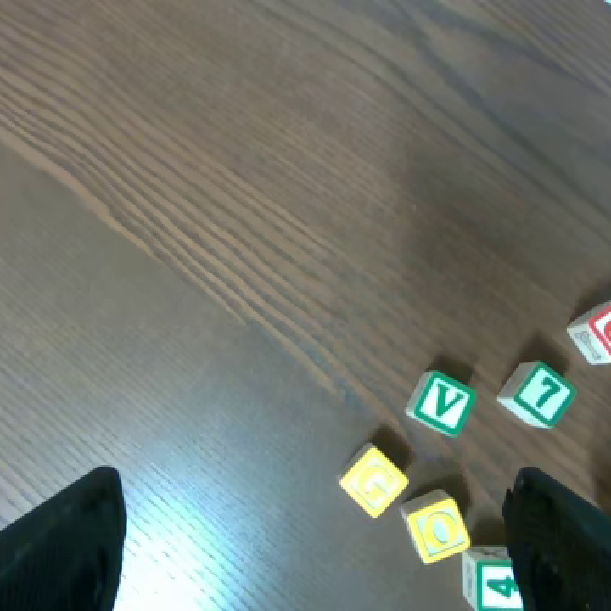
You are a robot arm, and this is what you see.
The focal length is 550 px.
right or left: where does the green-edged cube at pixel (538, 392) have to go to get to the yellow cube at pixel (372, 481)?
A) left
B) right
Answer: A
is the yellow cube at pixel (372, 481) narrow enough for a gripper opening of 2 cm?
A) No
B) Yes
Answer: A
